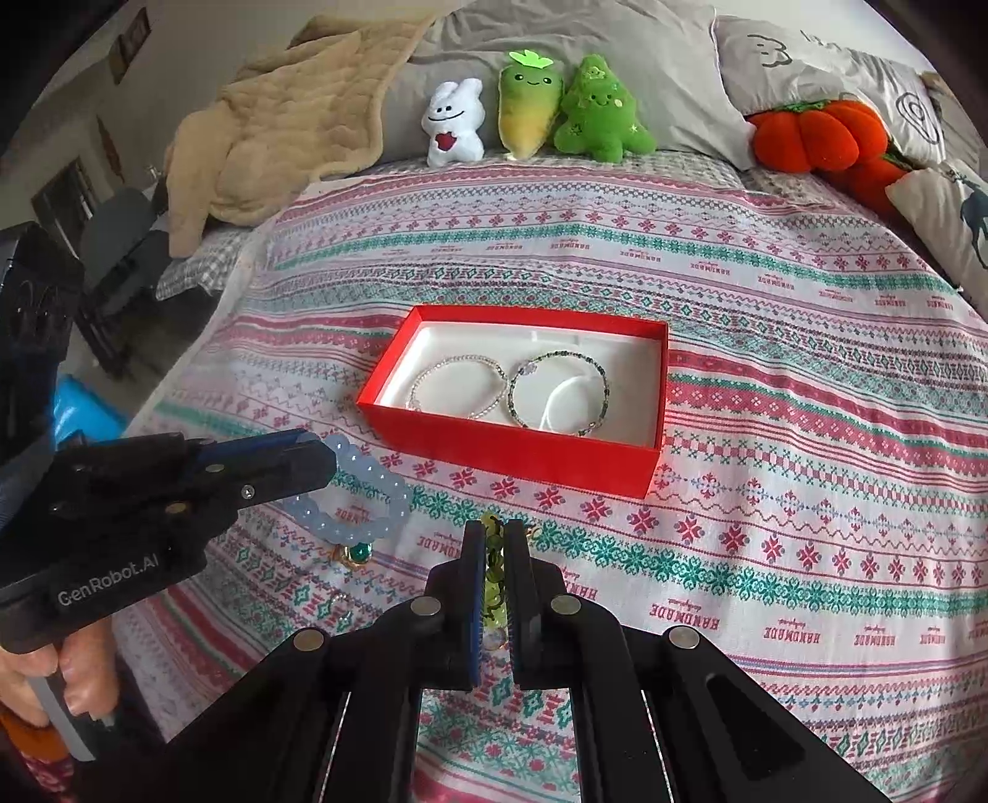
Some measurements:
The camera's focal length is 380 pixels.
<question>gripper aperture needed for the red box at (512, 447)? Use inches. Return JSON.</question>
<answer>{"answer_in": 4}</answer>
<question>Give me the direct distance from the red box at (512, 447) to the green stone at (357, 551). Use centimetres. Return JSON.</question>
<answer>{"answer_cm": 12}</answer>
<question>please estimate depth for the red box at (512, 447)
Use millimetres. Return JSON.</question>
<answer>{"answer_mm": 206}</answer>
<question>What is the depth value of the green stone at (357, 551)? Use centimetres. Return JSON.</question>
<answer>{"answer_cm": 23}</answer>
